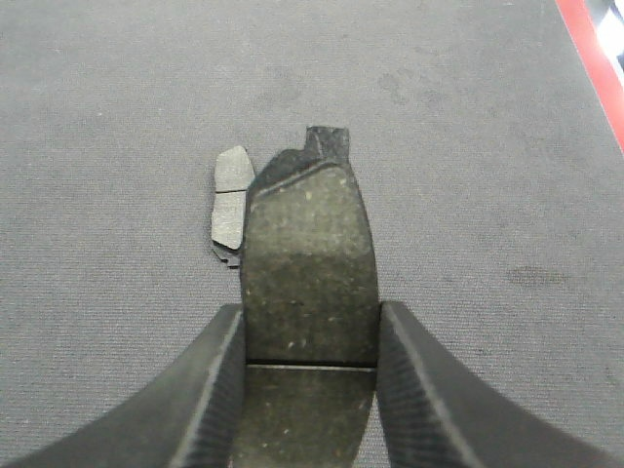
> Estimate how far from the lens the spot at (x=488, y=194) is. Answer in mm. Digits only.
393
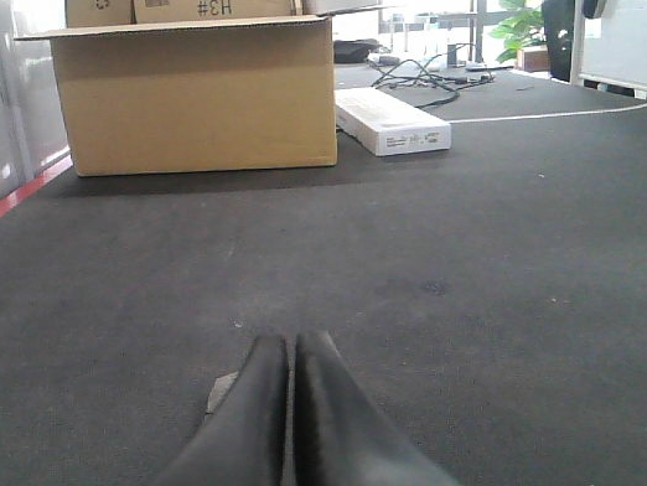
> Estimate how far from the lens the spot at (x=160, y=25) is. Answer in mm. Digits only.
904
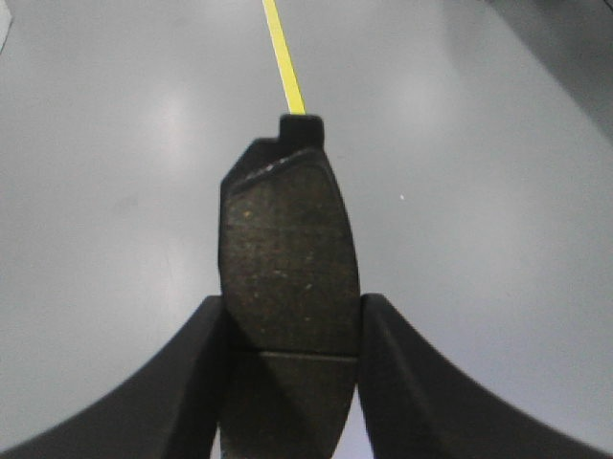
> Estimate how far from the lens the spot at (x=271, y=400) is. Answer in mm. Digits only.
113
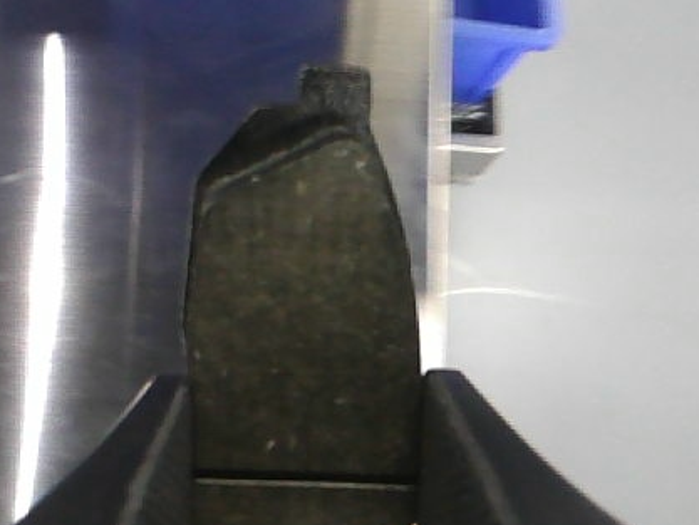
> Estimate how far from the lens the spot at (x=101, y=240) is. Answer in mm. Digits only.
348
